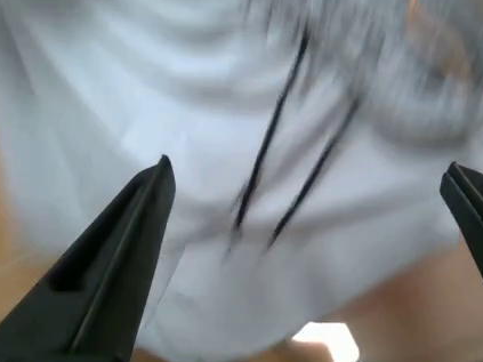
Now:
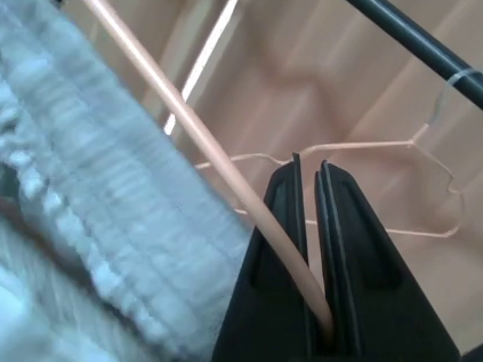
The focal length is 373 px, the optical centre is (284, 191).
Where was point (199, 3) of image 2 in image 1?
out of view
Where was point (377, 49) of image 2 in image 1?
out of view
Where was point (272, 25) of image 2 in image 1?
out of view
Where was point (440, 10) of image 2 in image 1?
out of view
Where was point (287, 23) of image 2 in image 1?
out of view
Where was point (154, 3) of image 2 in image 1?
out of view
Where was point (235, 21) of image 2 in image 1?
out of view
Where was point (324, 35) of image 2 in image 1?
out of view
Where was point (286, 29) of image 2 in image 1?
out of view
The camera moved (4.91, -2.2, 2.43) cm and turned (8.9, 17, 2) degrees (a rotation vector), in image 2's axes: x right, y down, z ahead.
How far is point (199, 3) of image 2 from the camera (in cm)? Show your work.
Match in image 1: out of view, so can't triangulate
Depth by eye ≈ 56.7 cm
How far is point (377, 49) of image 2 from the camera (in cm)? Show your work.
Match in image 1: out of view, so can't triangulate
Depth by eye ≈ 51.7 cm
